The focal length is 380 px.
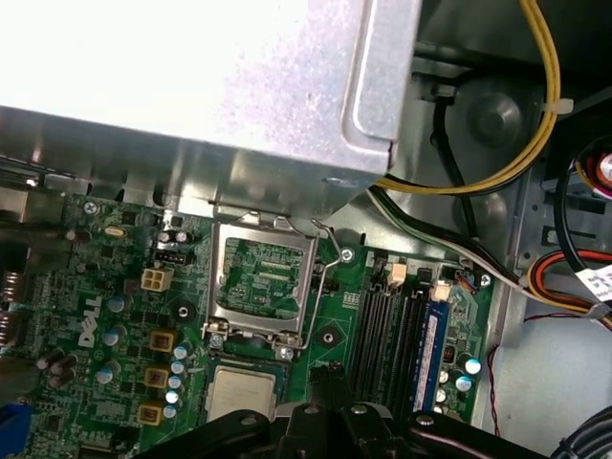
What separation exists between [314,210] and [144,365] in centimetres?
12.8

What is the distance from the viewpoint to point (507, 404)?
0.207 metres

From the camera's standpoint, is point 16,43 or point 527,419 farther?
point 527,419

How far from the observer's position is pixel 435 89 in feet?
0.672

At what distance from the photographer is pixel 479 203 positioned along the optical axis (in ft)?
0.682

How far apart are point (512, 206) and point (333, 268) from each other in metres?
0.106

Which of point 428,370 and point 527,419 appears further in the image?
point 527,419

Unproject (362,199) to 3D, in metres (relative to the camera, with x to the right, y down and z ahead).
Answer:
(0.031, -0.019, 0.204)

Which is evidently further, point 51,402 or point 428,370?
point 51,402

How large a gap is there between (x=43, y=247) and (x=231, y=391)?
0.111 meters

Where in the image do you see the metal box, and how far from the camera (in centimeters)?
(192, 86), 5.3 centimeters

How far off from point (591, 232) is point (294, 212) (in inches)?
6.46

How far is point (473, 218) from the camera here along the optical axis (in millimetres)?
203

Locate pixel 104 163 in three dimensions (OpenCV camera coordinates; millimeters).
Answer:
(-60, -21, 111)

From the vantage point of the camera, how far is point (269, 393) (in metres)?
0.188

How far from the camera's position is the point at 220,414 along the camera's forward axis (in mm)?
184

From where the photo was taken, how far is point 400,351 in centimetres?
19.1

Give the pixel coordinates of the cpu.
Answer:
[244, 390]

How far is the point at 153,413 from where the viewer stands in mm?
185
